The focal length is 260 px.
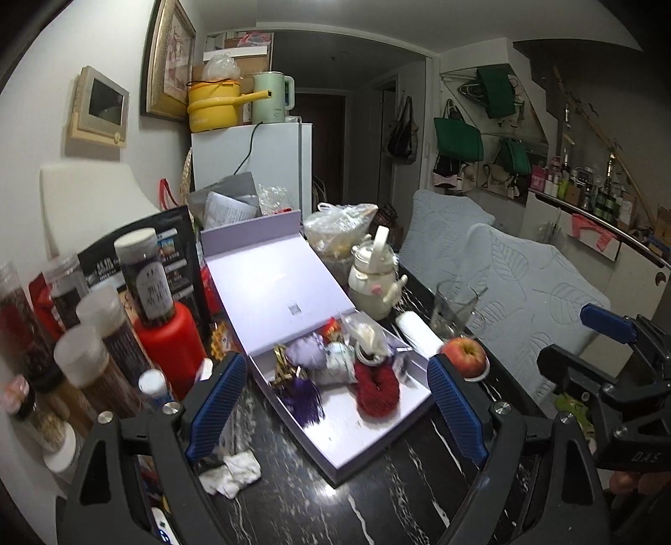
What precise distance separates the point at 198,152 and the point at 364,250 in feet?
2.760

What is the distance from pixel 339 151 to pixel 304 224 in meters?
3.546

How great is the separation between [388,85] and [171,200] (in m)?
2.721

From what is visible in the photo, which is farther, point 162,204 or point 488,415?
point 162,204

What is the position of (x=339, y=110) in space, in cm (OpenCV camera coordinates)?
(7.5, -260.7, 325.6)

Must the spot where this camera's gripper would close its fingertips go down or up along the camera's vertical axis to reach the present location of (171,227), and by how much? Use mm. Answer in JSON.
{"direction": "up", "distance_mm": 127}

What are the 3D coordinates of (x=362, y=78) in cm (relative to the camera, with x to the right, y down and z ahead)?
(34.7, -254.1, 243.2)

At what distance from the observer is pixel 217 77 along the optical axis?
0.665 meters

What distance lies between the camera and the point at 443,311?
452 millimetres

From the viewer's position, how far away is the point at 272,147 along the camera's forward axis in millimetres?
932

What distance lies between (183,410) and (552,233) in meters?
1.845

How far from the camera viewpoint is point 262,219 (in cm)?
50.4

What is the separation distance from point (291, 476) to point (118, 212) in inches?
23.05

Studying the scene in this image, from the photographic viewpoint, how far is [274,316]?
17.02 inches

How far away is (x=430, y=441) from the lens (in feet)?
1.003

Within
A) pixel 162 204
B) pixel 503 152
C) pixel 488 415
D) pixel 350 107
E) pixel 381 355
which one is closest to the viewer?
pixel 488 415

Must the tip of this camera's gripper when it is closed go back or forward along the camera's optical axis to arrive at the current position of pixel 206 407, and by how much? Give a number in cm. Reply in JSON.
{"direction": "back", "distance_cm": 5.8}

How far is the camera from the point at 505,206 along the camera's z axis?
6.149 feet

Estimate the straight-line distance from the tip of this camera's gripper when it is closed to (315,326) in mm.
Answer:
318

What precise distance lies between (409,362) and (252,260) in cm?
34.8

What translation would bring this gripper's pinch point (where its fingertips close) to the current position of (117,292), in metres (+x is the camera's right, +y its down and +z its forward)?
(-0.231, -0.025, 0.072)

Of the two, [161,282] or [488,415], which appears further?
[161,282]

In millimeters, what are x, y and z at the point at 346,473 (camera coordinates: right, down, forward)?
(15, 239, 261)

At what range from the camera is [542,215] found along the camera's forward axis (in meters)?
1.252

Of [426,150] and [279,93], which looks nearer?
[279,93]

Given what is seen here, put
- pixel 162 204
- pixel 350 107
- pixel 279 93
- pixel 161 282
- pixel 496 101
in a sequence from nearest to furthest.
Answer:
pixel 161 282 → pixel 162 204 → pixel 279 93 → pixel 496 101 → pixel 350 107

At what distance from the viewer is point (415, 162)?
2.009 m
